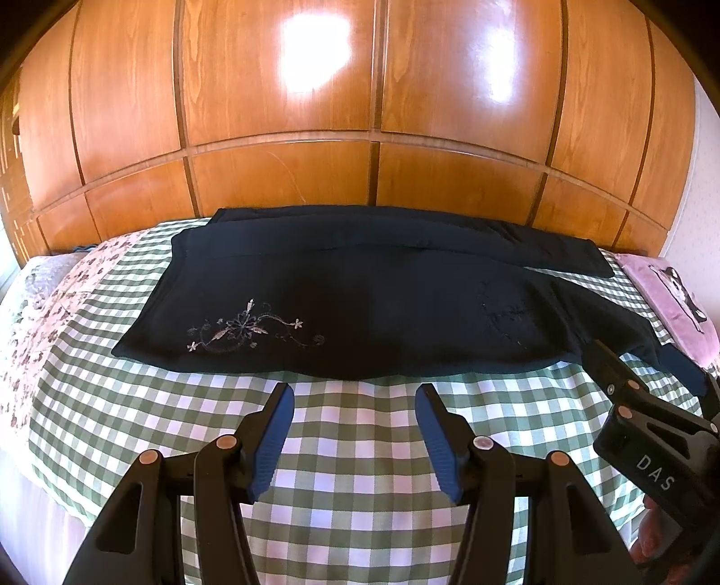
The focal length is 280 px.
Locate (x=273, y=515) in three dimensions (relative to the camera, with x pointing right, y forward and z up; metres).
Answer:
(-0.056, 0.150, -0.142)

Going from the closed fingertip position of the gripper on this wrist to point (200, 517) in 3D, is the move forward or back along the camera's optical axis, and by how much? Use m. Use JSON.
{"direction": "back", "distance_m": 0.087}

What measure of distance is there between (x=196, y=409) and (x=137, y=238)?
0.483 metres

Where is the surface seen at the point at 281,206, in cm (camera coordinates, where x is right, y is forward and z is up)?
(-15.1, 53.5, 22.2)

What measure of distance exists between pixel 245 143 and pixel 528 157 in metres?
0.584

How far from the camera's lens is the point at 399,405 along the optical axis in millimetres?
223

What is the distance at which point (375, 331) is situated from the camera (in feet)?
0.913

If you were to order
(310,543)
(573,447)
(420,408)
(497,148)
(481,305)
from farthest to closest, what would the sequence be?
(497,148), (481,305), (573,447), (310,543), (420,408)

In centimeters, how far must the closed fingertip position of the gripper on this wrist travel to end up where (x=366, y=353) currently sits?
13.0

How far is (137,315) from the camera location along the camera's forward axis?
0.298 m

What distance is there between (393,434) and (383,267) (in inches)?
8.16

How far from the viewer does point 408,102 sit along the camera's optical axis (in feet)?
1.272

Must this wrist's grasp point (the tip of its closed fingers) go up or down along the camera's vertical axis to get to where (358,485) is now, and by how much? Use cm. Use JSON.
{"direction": "down", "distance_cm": 9.0}

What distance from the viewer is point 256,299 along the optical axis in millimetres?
309

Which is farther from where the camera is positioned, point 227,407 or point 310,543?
point 227,407

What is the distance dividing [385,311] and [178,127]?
1.812 ft

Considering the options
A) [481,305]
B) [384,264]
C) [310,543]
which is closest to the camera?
[310,543]

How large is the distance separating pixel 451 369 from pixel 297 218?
288 mm

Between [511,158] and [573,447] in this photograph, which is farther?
[511,158]

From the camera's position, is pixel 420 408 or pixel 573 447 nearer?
pixel 420 408

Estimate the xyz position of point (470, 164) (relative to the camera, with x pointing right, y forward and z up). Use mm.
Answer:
(237, 466, 299)

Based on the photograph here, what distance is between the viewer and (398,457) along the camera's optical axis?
18.8 centimetres

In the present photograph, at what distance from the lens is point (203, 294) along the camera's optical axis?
315 mm

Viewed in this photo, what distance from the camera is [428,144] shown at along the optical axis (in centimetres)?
44.5

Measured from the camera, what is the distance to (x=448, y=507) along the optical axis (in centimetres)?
15.3

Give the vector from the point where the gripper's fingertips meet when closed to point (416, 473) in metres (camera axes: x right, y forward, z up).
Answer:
(0.047, 0.047, -0.084)

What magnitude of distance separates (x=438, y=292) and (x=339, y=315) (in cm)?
12.0
